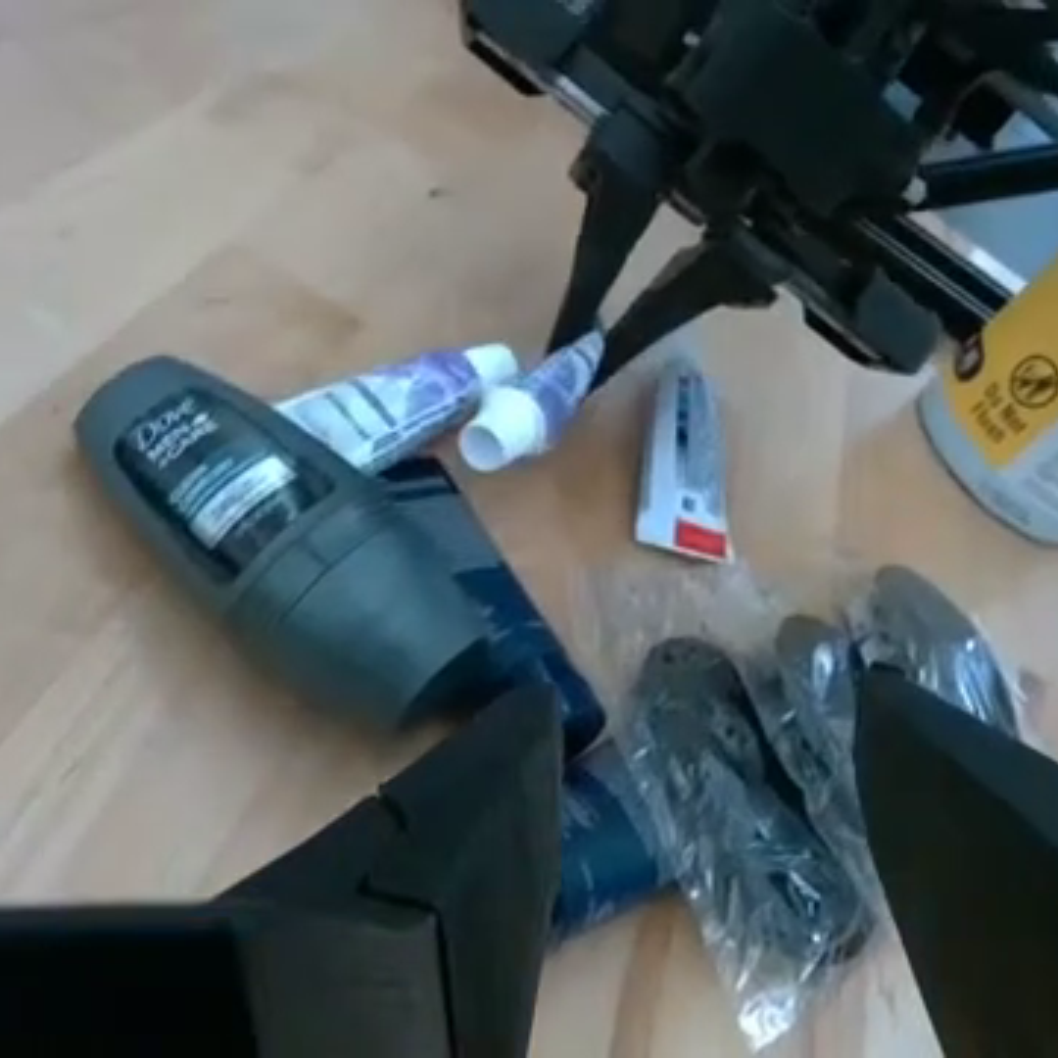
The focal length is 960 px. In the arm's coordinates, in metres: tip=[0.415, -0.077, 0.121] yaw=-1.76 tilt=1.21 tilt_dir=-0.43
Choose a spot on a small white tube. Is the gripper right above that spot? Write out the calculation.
Small white tube: pixel (377, 415)
Going straight down, the gripper lands at: (339, 1019)
Gap right in the picture: about -0.029 m (measured parallel to the ground, though from here the point appears right of the landing spot)
Gap up in the picture: about 0.144 m
Picture right, in the arm's axes = (cos(yaw), sin(yaw)) = (cos(-1.76), sin(-1.76)) = (-0.188, -0.982)
Picture up, in the arm's axes = (-sin(yaw), cos(yaw)) = (0.982, -0.188)
Move = gap right * picture right + gap up * picture up = -0.029 * (-0.188, -0.982) + 0.144 * (0.982, -0.188) = (0.147, 0.001) m
Target = tip + move = (0.415, -0.077) + (0.147, 0.001) = (0.562, -0.076) m
Distance to move = sqrt(0.147^2 + 0.001^2) = 0.147 m
Lined up (within 0.02 m)? 0.147 >= 0.02, so no
